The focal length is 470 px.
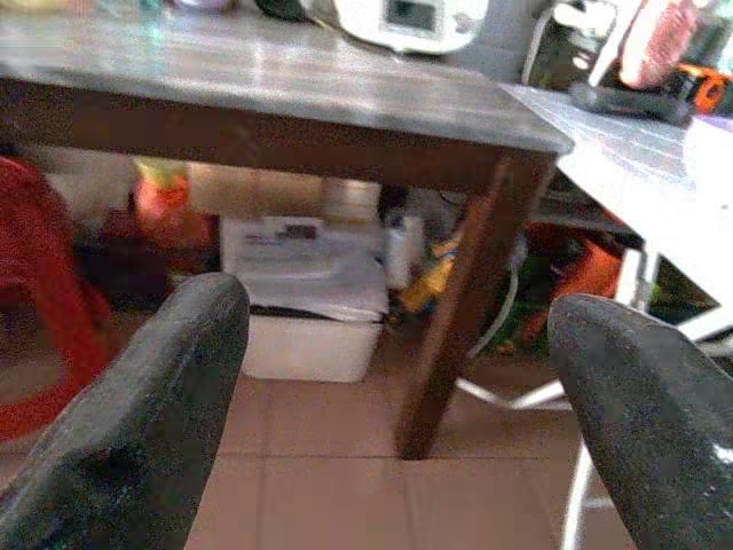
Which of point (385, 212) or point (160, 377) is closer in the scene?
point (160, 377)

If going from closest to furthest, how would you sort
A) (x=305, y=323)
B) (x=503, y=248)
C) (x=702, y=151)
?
(x=702, y=151), (x=503, y=248), (x=305, y=323)

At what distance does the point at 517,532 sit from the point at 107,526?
997mm

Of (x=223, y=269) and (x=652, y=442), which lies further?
(x=223, y=269)

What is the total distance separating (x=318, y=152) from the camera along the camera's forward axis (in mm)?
529

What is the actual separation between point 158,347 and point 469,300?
0.663 m

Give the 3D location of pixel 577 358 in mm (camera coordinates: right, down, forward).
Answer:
(41, 17, 91)

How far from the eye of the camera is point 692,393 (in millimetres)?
65

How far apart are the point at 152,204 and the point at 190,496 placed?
1122mm

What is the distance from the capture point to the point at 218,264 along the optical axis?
3.856 feet

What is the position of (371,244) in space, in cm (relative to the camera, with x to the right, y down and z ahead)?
(0.4, -6.7, 111.5)

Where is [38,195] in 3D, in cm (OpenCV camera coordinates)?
(-51.9, -12.1, 72.7)

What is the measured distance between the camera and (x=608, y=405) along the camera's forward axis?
80mm

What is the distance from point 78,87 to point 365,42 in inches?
21.23

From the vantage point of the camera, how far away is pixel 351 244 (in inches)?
43.37

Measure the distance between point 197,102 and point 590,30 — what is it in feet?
2.587

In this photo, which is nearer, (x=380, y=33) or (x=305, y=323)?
(x=380, y=33)

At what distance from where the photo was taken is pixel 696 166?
1.522 ft

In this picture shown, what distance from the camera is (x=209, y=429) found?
79mm

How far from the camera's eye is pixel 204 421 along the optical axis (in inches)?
3.03

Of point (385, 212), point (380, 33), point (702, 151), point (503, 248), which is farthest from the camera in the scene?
point (385, 212)

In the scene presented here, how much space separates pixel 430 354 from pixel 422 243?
0.420 metres

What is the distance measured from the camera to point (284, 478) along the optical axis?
89.8 centimetres
